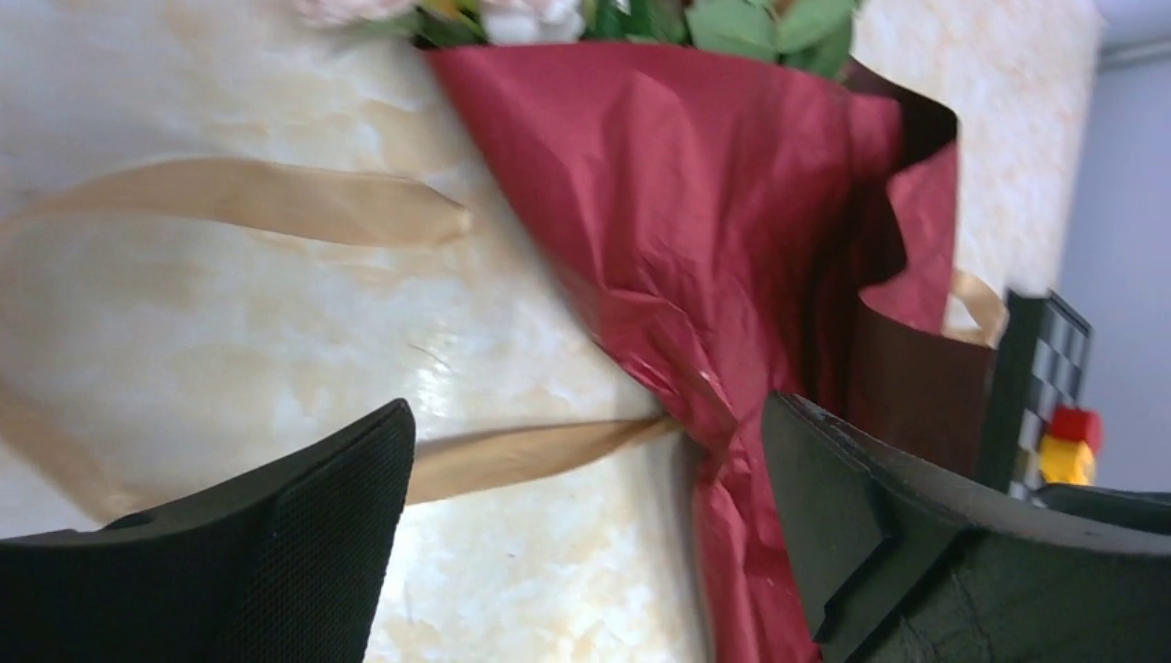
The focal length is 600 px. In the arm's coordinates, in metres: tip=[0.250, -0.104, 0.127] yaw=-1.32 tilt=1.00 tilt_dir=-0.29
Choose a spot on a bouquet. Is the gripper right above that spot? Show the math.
Bouquet: at (729, 185)
Spot straight below the gripper: (417, 365)
Offset right in the image ≈ 0.113 m
Offset up in the image ≈ 0.075 m
Image right, in the arm's axes = (cos(yaw), sin(yaw)) = (cos(-1.32), sin(-1.32)) = (0.248, -0.969)
Image up, in the arm's axes = (-sin(yaw), cos(yaw)) = (0.969, 0.248)
Move = offset right × image right + offset up × image up = 0.113 × (0.248, -0.969) + 0.075 × (0.969, 0.248) = (0.101, -0.091) m
Goal = tip + move = (0.250, -0.104) + (0.101, -0.091) = (0.351, -0.195) m
Length of the move = √(0.101² + (-0.091)²) = 0.136 m
Lined up (within 0.02 m)? 0.136 ≥ 0.02, so no
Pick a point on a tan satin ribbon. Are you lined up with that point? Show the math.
Tan satin ribbon: at (311, 203)
Spot straight below the gripper: (417, 365)
Offset right in the image ≈ -0.039 m
Offset up in the image ≈ 0.060 m
Image right, in the arm's axes = (cos(yaw), sin(yaw)) = (cos(-1.32), sin(-1.32)) = (0.248, -0.969)
Image up, in the arm's axes = (-sin(yaw), cos(yaw)) = (0.969, 0.248)
Move = offset right × image right + offset up × image up = -0.039 × (0.248, -0.969) + 0.060 × (0.969, 0.248) = (0.048, 0.053) m
Goal = tip + move = (0.250, -0.104) + (0.048, 0.053) = (0.298, -0.051) m
Length of the move = √(0.048² + 0.053²) = 0.072 m
Lined up (within 0.02 m)? 0.072 ≥ 0.02, so no
